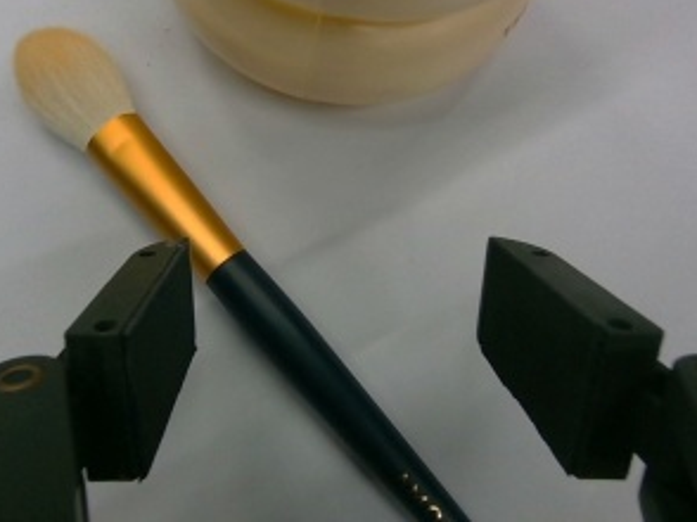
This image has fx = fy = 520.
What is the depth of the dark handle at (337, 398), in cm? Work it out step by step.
True span ~ 1.1 cm
Edge pixels: (320, 414), (356, 383)
Span in pixels = sqrt((356 - 320)**2 + (414 - 383)**2) = 48 px
Depth = focal length * true span / span in pixels = 520 * 1.1 / 48 = 11.9 cm
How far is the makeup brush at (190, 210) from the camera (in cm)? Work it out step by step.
True span ~ 14.4 cm
Edge pixels: (26, 35), (408, 444)
Span in pixels = sqrt((408 - 26)**2 + (444 - 35)**2) = 560 px
Depth = focal length * true span / span in pixels = 520 * 14.4 / 560 = 13.4 cm
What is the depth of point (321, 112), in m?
0.145
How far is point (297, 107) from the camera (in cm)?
14.5
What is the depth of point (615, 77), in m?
0.154
